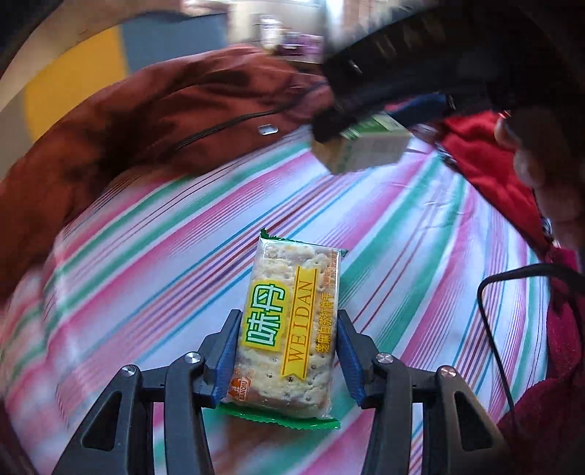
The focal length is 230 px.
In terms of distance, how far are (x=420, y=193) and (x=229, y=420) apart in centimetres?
25.8

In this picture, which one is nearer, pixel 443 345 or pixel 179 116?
pixel 443 345

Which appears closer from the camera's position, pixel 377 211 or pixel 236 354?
pixel 236 354

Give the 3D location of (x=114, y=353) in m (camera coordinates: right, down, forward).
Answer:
(-0.116, 0.066, 0.107)

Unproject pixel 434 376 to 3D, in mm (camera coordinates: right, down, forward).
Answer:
(58, 48, 65)

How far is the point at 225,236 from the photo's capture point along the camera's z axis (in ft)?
0.547

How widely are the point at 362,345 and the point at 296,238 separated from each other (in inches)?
3.89

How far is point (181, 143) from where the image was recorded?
19.4 cm

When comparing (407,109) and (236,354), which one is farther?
(407,109)

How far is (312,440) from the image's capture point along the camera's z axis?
0.089 m

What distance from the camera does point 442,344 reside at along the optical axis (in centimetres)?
11.7

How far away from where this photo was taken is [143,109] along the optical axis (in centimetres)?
18.2

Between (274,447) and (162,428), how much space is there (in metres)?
0.066

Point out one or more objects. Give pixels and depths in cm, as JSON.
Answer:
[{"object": "cracker packet", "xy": [289, 325], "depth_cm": 10.0}]

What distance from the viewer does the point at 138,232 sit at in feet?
0.546

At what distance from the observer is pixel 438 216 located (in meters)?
0.186

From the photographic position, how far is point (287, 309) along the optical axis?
0.104m

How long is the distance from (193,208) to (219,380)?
0.153m
